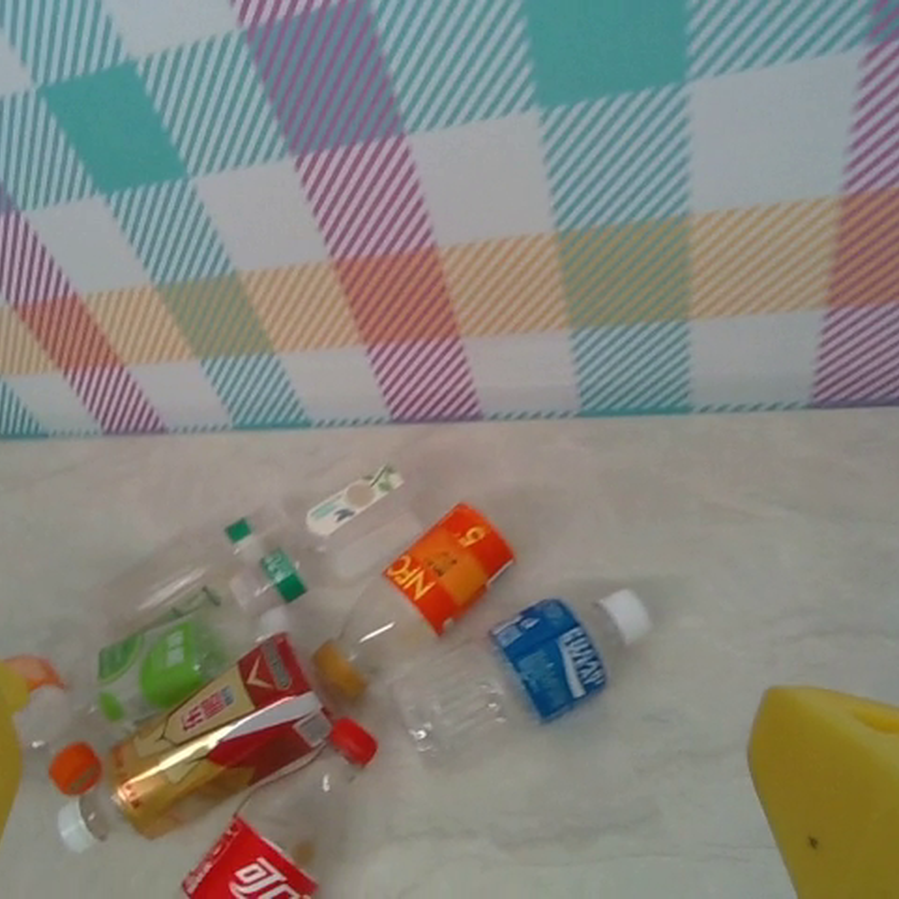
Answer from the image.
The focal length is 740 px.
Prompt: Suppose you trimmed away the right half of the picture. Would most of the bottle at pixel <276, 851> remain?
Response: yes

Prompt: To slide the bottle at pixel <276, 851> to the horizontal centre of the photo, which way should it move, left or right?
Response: right

